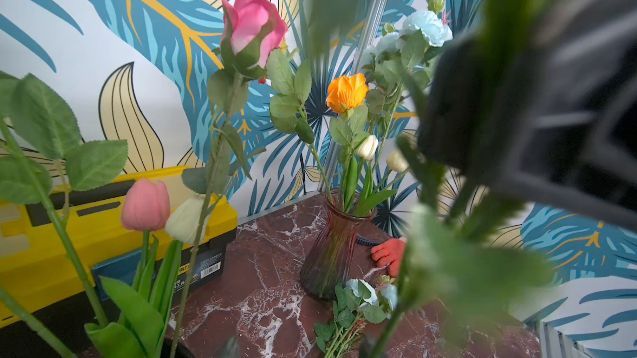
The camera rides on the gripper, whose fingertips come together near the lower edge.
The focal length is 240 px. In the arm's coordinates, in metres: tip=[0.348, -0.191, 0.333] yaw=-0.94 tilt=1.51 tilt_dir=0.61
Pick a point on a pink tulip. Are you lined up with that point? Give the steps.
Pink tulip: at (144, 203)
Spot straight below the gripper: below the image
Error right in the image: about -0.130 m
Error up in the image: about 0.124 m
Image right, in the arm's axes = (cos(yaw), sin(yaw)) = (cos(-0.94), sin(-0.94)) = (0.590, -0.808)
Image up, in the arm's axes = (-sin(yaw), cos(yaw)) = (0.808, 0.590)
Move = error right * image right + error up * image up = -0.130 * (0.590, -0.808) + 0.124 * (0.808, 0.590) = (0.023, 0.178) m
Goal = tip + move = (0.348, -0.191) + (0.023, 0.178) = (0.371, -0.013) m
Distance to move = sqrt(0.023^2 + 0.178^2) = 0.179 m
Lined up (within 0.02 m)? 0.179 >= 0.02, so no
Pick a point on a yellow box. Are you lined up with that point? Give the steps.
Yellow box: at (29, 261)
Spot straight below the gripper: below the image
Error right in the image: about -0.255 m
Error up in the image: about 0.129 m
Image right, in the arm's axes = (cos(yaw), sin(yaw)) = (cos(-0.94), sin(-0.94)) = (0.590, -0.808)
Image up, in the arm's axes = (-sin(yaw), cos(yaw)) = (0.808, 0.590)
Move = error right * image right + error up * image up = -0.255 * (0.590, -0.808) + 0.129 * (0.808, 0.590) = (-0.046, 0.282) m
Goal = tip + move = (0.348, -0.191) + (-0.046, 0.282) = (0.302, 0.091) m
Distance to move = sqrt((-0.046)^2 + 0.282^2) = 0.286 m
Lined up (within 0.02 m)? 0.286 >= 0.02, so no
